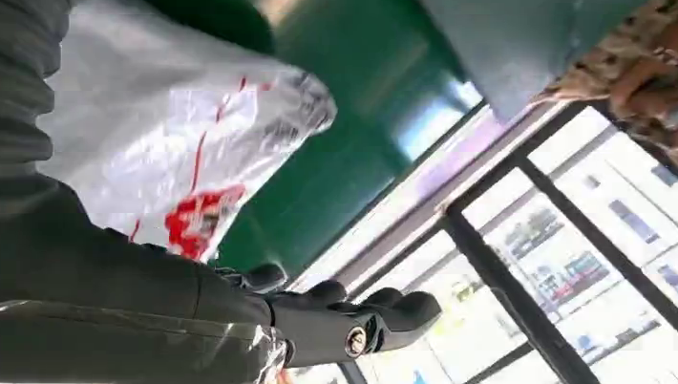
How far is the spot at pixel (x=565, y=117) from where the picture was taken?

2.63 m or so.

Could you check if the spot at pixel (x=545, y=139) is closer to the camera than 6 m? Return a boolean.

True

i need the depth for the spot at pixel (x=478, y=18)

0.43 m, roughly.

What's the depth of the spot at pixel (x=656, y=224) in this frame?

Depth: 2.25 m.

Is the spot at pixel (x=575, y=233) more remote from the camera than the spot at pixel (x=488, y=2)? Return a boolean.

True

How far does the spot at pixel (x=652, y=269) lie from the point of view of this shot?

Estimated at 2.21 m.

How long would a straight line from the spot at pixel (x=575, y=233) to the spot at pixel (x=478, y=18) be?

Roughly 2.44 m.

